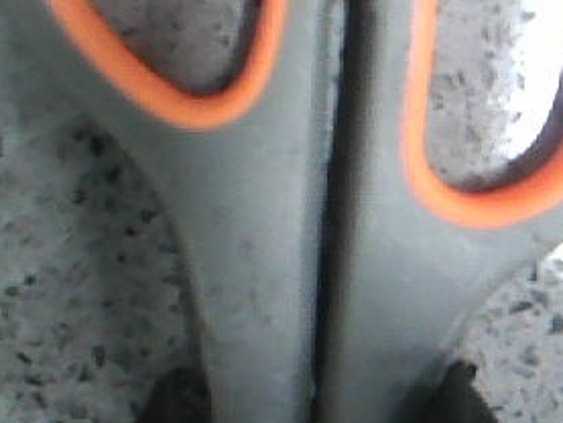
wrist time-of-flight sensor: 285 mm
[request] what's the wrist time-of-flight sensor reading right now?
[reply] the wrist time-of-flight sensor reads 285 mm.
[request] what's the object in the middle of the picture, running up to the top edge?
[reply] a pair of scissors
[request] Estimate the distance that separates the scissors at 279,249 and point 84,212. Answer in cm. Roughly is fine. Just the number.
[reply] 3
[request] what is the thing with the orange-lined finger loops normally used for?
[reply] cutting things like paper
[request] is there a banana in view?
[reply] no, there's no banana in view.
